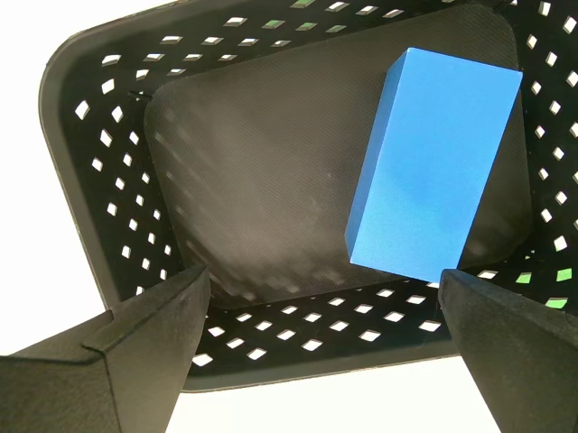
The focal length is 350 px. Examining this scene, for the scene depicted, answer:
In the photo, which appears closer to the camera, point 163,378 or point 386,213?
point 163,378

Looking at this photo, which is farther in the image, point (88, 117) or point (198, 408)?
point (198, 408)

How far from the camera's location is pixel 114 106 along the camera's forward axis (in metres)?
0.15

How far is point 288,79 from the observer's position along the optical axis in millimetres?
163

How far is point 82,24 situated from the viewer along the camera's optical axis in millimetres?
168

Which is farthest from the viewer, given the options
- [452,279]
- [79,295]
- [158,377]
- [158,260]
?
[79,295]

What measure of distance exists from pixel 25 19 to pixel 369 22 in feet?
0.55

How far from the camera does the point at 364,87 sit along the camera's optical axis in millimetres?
160

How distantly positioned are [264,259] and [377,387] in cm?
10.0

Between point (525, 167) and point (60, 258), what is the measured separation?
0.25 meters

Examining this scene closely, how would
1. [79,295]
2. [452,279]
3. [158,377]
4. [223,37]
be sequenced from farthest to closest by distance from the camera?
[79,295], [223,37], [452,279], [158,377]

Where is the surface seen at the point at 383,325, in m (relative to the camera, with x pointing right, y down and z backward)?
(0.037, 0.045, -0.147)

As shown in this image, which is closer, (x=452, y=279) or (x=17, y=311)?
(x=452, y=279)

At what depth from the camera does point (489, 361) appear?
0.271 feet

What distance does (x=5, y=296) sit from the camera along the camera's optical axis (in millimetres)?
206

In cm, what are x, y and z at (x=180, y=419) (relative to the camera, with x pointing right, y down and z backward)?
(-7.2, 12.7, -21.7)

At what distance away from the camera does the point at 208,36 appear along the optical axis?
0.421 ft

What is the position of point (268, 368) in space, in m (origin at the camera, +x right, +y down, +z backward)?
(-0.010, 0.060, -0.138)

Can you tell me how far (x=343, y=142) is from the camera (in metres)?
0.17

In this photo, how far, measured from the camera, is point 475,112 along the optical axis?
0.12m

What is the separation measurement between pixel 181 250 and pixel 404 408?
0.16 metres

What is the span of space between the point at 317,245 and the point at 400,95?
8.3 cm

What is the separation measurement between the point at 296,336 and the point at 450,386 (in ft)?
0.34
